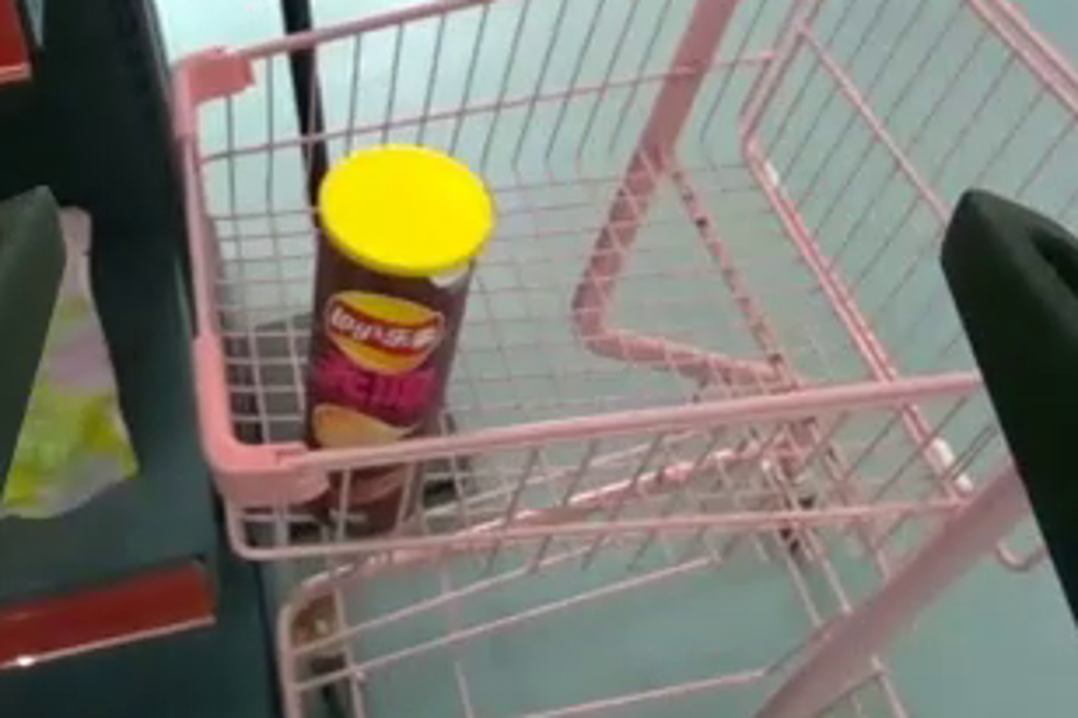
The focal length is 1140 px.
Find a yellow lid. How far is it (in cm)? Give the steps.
Pixel: (400, 194)
Edges: (320, 210), (491, 210)
Size in the image = 491 − 320 = 171 px
Real size ≈ 6.9 cm
Depth = focal length × real size ÷ size in the image = 1140 × 6.9 ÷ 171 = 46.0 cm
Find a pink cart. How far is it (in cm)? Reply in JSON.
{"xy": [589, 691], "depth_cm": 110.8}
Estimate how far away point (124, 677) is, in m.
1.049
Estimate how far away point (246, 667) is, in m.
1.054
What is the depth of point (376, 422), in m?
0.512
